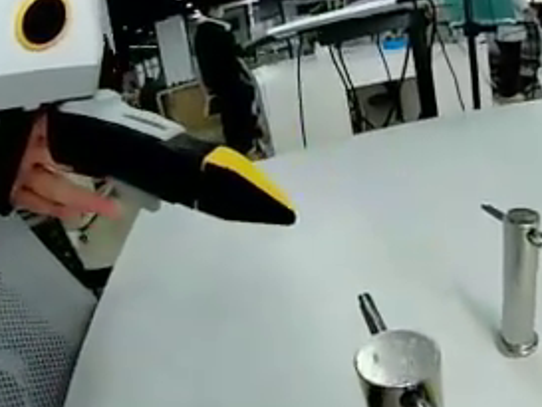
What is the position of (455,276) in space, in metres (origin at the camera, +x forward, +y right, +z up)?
(0.209, 0.099, -0.039)

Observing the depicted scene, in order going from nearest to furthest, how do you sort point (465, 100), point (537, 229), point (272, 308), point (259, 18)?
point (537, 229), point (272, 308), point (465, 100), point (259, 18)

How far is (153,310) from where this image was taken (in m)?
0.268

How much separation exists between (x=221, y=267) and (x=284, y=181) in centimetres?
16.2

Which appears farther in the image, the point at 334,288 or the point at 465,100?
the point at 465,100

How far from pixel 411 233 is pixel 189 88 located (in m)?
4.801

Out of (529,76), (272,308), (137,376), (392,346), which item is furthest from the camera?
(529,76)

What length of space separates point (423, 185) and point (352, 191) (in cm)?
6.2

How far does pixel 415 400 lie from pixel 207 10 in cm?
562.4

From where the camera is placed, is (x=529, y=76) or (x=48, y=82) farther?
(x=529, y=76)

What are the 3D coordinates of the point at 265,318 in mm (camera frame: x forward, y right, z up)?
(226, -5, -62)

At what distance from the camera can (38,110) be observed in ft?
0.616

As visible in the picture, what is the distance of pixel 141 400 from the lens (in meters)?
0.190

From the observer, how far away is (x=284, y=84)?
6.462 feet

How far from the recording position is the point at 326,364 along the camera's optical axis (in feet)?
0.587

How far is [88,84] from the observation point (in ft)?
0.645

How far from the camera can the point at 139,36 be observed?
486.8cm

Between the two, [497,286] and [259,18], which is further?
[259,18]

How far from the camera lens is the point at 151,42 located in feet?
16.403

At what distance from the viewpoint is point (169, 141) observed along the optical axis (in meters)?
0.193

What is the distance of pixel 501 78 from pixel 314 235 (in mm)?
4119

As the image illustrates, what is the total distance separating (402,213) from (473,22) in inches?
63.00

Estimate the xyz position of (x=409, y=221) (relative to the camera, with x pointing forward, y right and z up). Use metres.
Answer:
(0.285, 0.097, -0.012)
